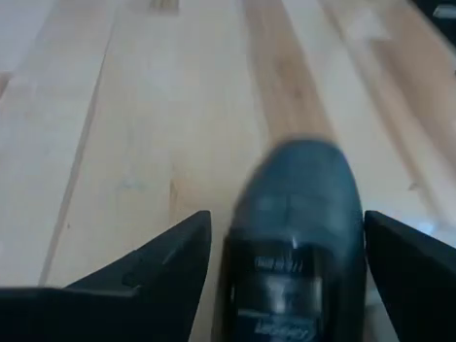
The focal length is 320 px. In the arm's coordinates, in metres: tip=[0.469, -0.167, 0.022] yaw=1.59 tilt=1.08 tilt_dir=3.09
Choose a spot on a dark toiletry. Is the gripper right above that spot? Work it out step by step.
Dark toiletry: pixel (296, 211)
Going straight down, the gripper lands at: (292, 225)
Offset right in the picture ~ -0.003 m
Offset up in the picture ~ -0.005 m (measured parallel to the ground, though from here the point appears above the landing spot)
Picture right, in the arm's axes = (cos(yaw), sin(yaw)) = (cos(1.59), sin(1.59)) = (-0.019, 1.000)
Picture up, in the arm's axes = (-sin(yaw), cos(yaw)) = (-1.000, -0.019)
Move = offset right * picture right + offset up * picture up = -0.003 * (-0.019, 1.000) + (-0.005) * (-1.000, -0.019) = (0.005, -0.003) m
New position = tip + move = (0.469, -0.167) + (0.005, -0.003) = (0.474, -0.170) m
Distance to move = sqrt(0.005**2 + (-0.003)**2) = 0.006 m
Lined up (within 0.02 m)? 0.006 < 0.02, so yes
